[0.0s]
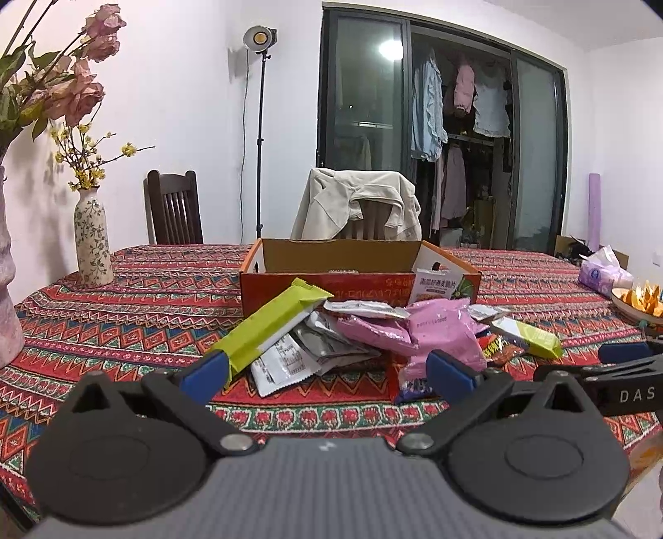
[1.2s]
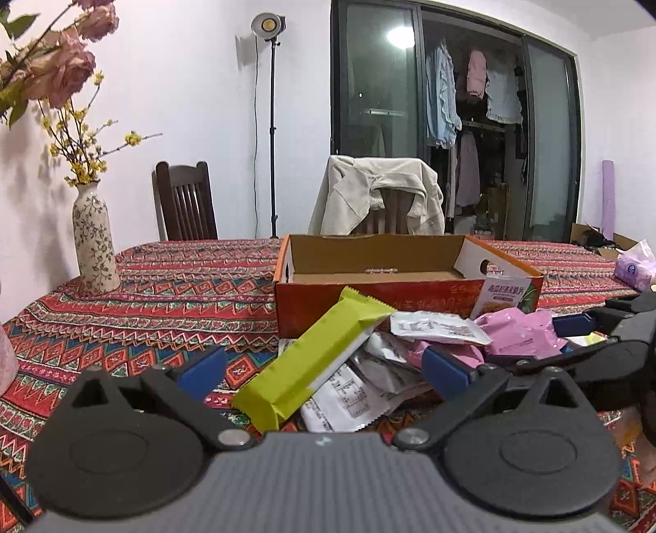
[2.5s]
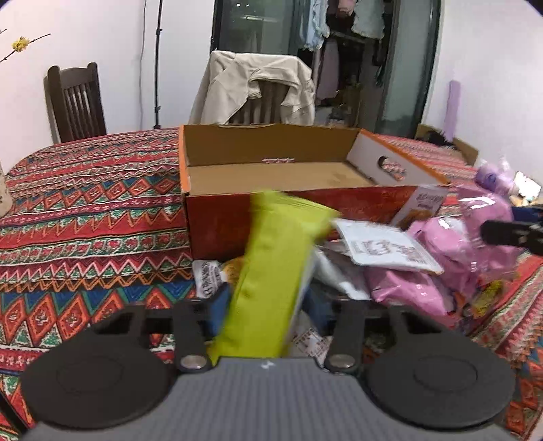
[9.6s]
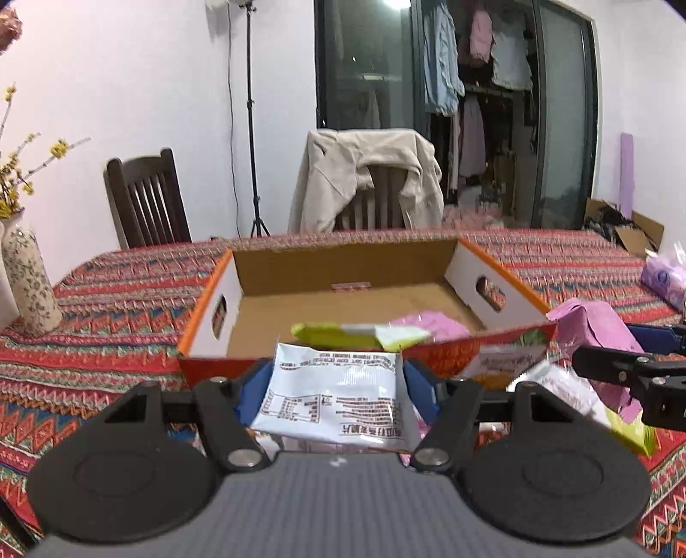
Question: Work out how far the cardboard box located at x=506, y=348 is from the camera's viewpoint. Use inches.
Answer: 8.7 in

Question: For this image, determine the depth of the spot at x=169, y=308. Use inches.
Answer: 16.2 in

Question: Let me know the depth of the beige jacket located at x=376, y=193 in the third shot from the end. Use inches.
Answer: 50.6 in

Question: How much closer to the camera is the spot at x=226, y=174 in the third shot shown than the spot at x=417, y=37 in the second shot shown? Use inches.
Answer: 52.5 in

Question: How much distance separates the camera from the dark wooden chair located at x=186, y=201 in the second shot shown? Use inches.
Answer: 40.0 in

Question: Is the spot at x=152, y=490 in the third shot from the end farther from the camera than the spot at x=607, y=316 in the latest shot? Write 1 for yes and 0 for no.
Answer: 0

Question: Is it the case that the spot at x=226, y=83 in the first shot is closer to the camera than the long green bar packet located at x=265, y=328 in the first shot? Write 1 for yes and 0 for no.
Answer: 0

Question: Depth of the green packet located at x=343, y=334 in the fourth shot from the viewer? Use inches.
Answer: 10.7 in

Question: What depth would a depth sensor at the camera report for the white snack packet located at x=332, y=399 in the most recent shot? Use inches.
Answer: 5.0 in

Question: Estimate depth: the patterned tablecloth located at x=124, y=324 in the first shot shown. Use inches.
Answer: 14.2 in

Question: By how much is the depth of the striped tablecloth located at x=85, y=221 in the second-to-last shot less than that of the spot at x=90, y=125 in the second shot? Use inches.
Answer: 9.1 in

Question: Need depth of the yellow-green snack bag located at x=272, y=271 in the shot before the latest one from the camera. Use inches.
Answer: 5.8 in

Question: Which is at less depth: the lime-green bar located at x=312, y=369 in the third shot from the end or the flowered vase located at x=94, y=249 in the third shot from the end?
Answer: the lime-green bar

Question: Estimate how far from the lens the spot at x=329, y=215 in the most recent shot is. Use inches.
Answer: 46.2 in

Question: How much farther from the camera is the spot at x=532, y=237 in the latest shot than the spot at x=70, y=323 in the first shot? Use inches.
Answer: 13.5 in

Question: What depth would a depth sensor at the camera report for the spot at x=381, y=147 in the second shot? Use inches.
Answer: 82.4 in

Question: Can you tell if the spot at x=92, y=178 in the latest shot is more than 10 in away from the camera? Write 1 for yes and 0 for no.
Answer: 1

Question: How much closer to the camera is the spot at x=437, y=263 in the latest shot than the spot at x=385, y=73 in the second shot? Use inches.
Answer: 55.8 in

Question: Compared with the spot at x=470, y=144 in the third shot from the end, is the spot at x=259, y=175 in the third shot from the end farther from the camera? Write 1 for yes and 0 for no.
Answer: 0

